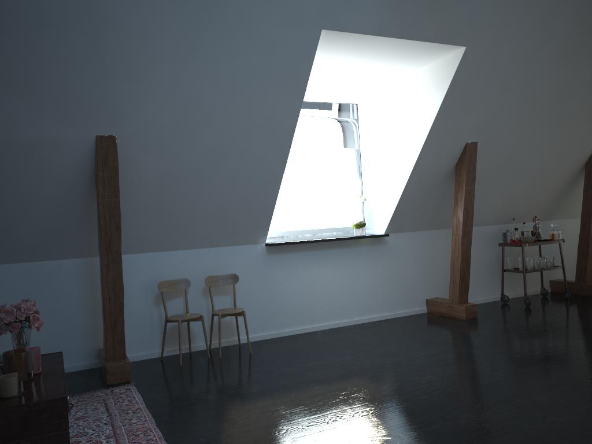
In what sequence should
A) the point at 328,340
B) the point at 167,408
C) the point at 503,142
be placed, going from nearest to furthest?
the point at 167,408
the point at 328,340
the point at 503,142

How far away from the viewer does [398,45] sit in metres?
4.34

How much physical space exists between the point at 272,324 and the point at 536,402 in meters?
2.70

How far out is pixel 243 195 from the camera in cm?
463

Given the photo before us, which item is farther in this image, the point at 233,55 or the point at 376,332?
the point at 376,332

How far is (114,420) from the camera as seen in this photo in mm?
3122

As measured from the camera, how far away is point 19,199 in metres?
3.84

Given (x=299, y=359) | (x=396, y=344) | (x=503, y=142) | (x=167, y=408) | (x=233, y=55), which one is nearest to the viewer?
(x=167, y=408)

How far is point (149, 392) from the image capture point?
3.65m

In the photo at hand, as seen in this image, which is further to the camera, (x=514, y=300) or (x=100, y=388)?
(x=514, y=300)

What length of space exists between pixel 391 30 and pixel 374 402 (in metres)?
2.82

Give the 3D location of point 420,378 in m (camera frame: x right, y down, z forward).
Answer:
(0.87, 1.09, 3.59)

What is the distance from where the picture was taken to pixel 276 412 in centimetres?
311

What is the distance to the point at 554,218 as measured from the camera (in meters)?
6.94

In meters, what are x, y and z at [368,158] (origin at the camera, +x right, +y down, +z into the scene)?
(0.83, -0.73, 5.86)

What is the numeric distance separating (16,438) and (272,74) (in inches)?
115

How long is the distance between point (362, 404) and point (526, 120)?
12.3ft

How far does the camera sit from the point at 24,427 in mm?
2042

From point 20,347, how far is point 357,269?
3630 mm

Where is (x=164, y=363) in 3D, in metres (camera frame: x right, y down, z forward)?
(-1.13, 1.22, 4.40)

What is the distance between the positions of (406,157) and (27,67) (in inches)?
139

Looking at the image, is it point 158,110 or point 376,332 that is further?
point 376,332

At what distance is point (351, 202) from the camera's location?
22.2 m
